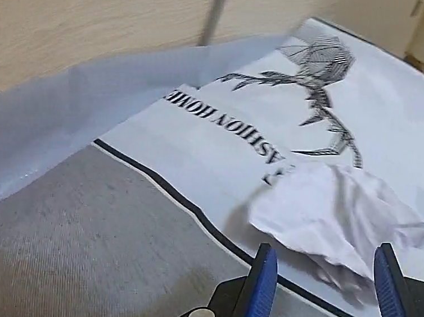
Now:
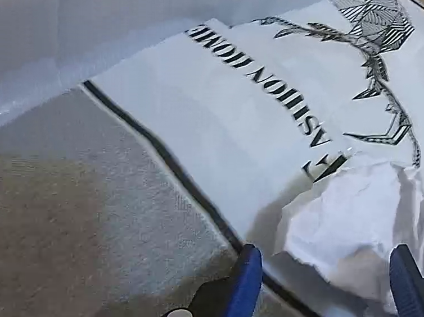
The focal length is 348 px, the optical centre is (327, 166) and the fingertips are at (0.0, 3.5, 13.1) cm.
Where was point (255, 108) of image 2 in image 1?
[221, 143]
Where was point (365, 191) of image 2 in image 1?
[307, 184]
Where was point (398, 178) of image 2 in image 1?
[334, 173]
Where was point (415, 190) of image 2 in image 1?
[346, 180]
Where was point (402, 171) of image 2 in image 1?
[336, 169]
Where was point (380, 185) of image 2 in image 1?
[319, 179]
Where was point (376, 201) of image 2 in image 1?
[316, 190]
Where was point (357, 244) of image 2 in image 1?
[303, 220]
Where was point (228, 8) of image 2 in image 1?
[194, 74]
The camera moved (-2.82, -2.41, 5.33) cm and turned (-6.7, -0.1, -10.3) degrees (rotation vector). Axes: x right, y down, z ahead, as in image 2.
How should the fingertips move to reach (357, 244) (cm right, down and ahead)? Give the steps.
Match in image 1: (303, 220)
Lens distortion: small
Corrected for the turn = (303, 220) rotated by (6.7, 0.1, 10.3) degrees = (298, 174)
Parallax in y = 174 − 244 = -70 px
Pixels from centre = 174 − 166 = 8 px
Depth = (focal length × move down − pixels from centre × move ahead) / parallax = (348 × (-2.41) − 8 × 5.33) / (-70) = (-838.68 − 42.64) / (-70) = -881.32 / (-70) = 12.6 cm
Right of the camera = (x − centre x) × depth / focal length = (357 − 327) × 12.6 / 348 = 1.1 cm
Down from the camera = (y − centre y) × depth / focal length = (244 − 166) × 12.6 / 348 = 2.8 cm
Offset = (right, down, depth) − fingertips = (1.1, 2.8, 12.6) − (0.0, 3.5, 13.1) = (1.1, -0.7, -0.5) cm
Is that point where the fingertips would close? yes
